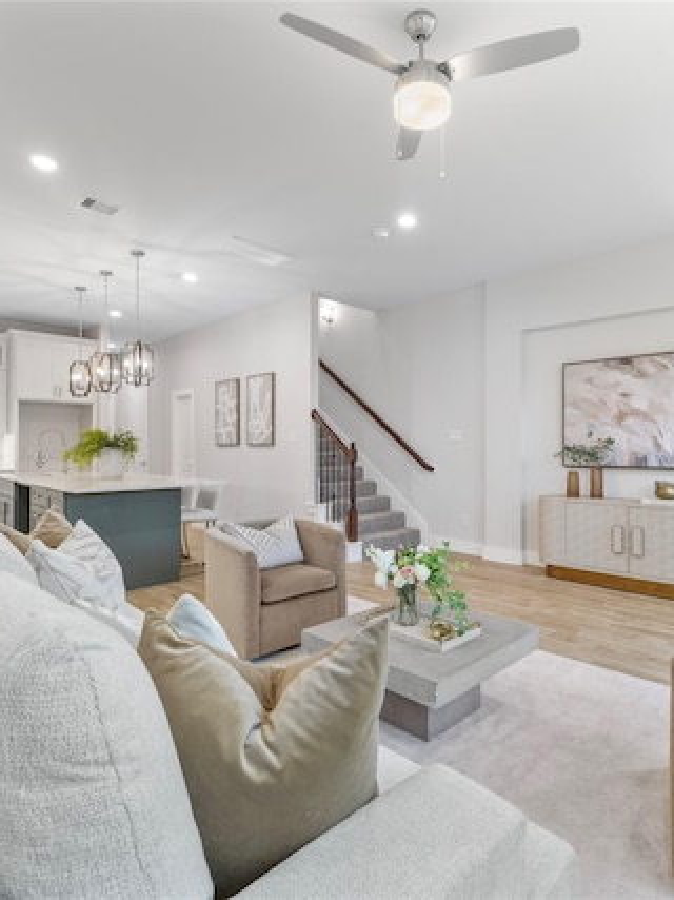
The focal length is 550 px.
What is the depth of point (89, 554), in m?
2.12
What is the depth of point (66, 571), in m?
1.74
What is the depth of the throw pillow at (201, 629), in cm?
125.1
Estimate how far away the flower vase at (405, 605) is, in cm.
252.9
